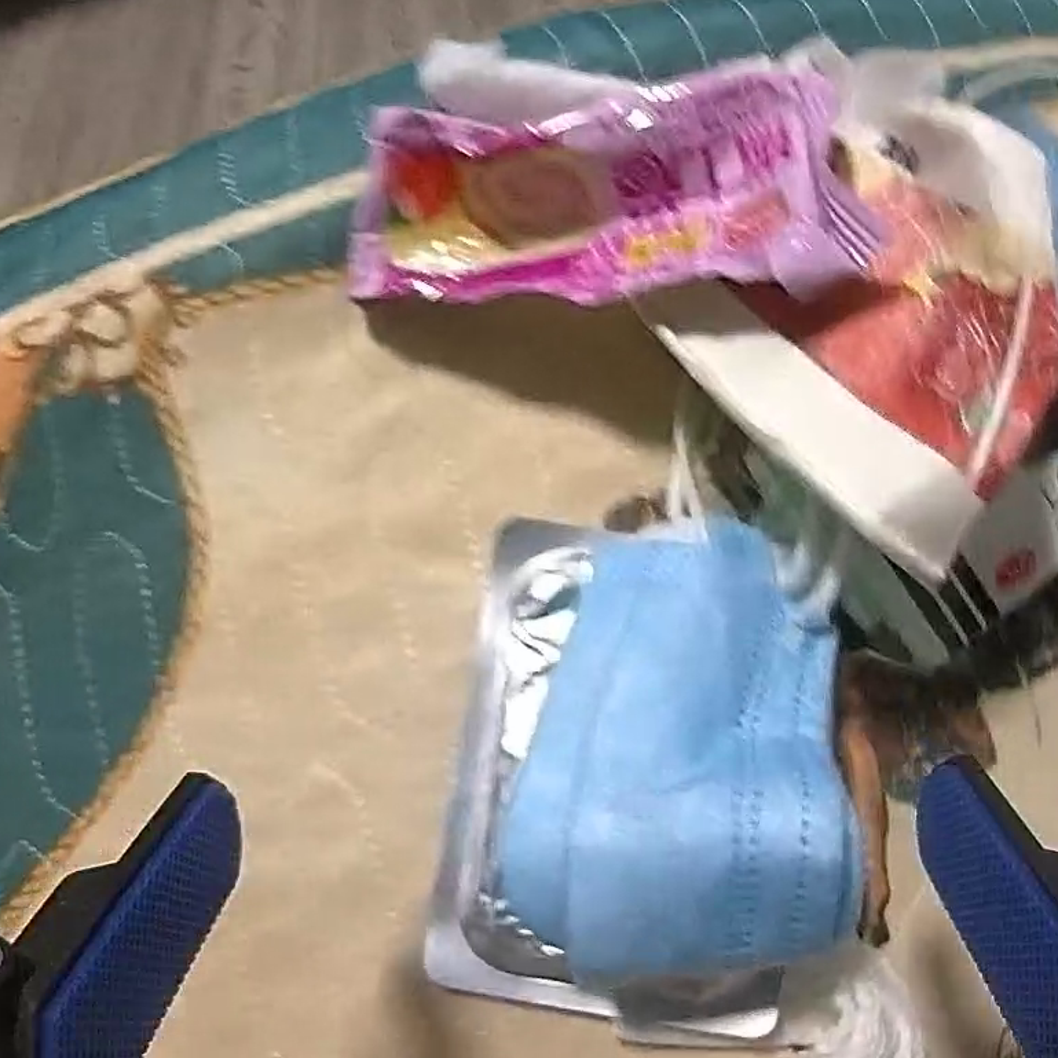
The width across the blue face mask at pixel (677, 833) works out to 49 mm.
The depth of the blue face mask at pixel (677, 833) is 116 mm.
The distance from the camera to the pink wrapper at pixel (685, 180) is 158 mm.
